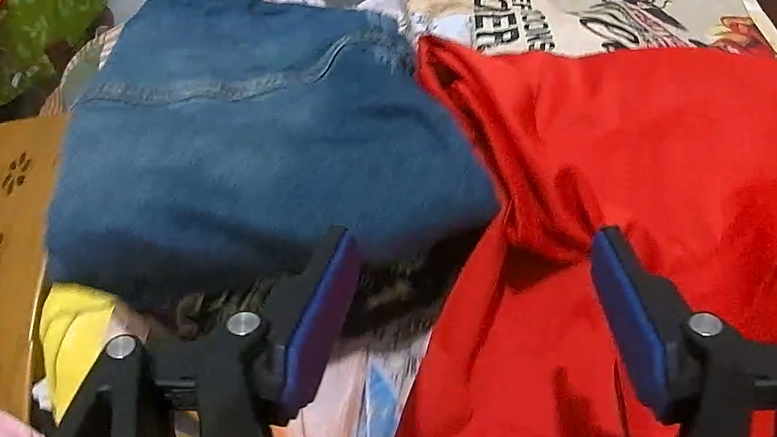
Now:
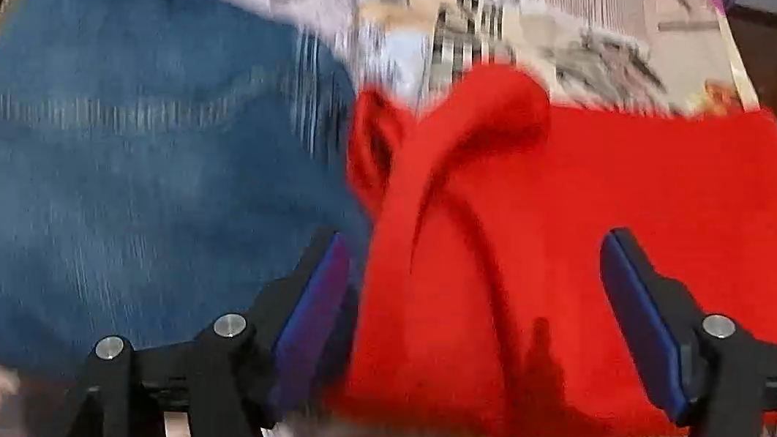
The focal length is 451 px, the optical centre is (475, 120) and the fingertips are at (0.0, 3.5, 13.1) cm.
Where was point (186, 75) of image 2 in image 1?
[282, 54]
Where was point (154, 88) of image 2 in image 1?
[257, 66]
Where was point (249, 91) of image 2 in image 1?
[338, 52]
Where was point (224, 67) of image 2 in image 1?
[314, 45]
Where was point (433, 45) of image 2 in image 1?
[475, 21]
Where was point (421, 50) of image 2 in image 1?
[465, 26]
